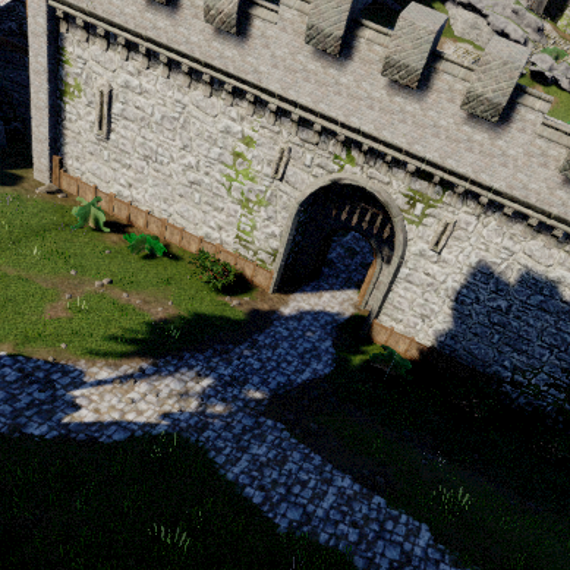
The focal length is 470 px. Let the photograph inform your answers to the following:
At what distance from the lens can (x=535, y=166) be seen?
53.4 feet

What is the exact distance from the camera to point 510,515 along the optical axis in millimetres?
13721

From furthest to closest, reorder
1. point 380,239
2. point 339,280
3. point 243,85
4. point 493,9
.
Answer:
point 493,9 → point 339,280 → point 380,239 → point 243,85

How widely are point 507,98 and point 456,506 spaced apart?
13.1 metres

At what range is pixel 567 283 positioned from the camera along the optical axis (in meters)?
17.5

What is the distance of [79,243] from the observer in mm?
22278

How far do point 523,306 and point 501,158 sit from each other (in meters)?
6.06

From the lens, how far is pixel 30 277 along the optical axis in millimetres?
19290

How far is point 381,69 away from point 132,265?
13.0m

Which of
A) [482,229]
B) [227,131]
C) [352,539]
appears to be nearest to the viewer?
[352,539]

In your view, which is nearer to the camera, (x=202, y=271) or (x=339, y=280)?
(x=202, y=271)

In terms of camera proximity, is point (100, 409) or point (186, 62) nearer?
point (100, 409)

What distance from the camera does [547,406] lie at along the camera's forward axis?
19488 mm

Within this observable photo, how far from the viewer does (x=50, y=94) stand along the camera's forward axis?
23873mm

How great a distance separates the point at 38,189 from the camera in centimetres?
2480

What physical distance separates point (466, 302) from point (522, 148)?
636cm

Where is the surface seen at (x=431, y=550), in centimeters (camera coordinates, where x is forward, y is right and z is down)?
(1146, 393, 713)

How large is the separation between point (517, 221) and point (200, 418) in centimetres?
1370

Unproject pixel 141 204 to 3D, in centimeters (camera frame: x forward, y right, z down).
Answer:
(2456, -687, -375)

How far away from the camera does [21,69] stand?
94.8ft

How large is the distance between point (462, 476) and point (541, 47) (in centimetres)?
4790

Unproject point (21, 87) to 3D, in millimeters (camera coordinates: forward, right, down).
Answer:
(29307, -14348, -10637)

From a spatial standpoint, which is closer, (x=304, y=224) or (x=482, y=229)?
(x=482, y=229)
